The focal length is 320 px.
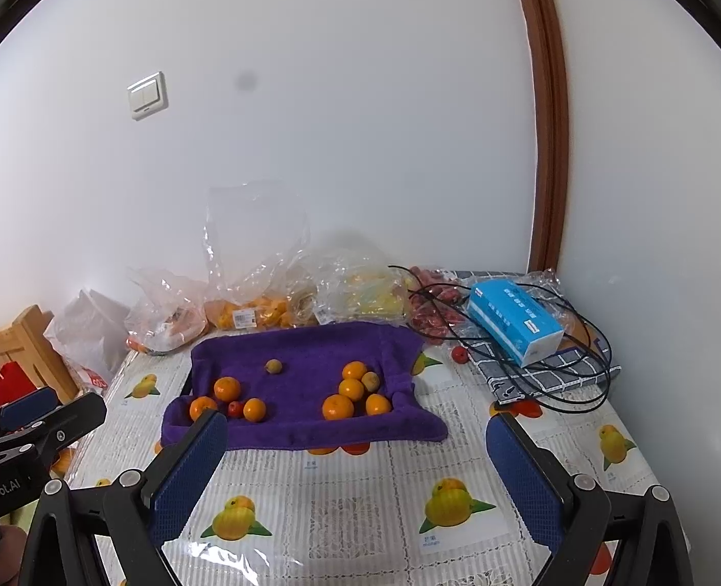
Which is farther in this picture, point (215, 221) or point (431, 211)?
point (431, 211)

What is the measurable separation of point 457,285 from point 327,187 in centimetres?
31.1

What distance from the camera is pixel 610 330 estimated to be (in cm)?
43.9

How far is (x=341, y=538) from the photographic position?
0.25m

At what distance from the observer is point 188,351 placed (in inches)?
21.67

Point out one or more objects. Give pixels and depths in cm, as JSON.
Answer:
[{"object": "fruit-printed tablecloth", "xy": [352, 512], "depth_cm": 28.0}]

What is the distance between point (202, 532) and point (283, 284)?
408 mm

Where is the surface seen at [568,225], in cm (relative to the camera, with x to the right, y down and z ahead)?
(43.8, -15.4, 55.2)

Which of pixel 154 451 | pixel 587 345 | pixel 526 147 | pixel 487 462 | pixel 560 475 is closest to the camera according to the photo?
pixel 560 475

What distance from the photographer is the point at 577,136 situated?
45.2 centimetres

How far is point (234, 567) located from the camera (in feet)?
0.71

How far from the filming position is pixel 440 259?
0.68 metres

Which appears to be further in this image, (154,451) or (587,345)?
(587,345)

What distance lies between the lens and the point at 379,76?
486mm

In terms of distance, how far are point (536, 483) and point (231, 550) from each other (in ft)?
1.09

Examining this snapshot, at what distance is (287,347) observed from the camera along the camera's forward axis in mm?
521

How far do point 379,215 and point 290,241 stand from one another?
0.713 feet

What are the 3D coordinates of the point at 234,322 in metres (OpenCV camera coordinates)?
(-0.249, 0.056, 0.588)
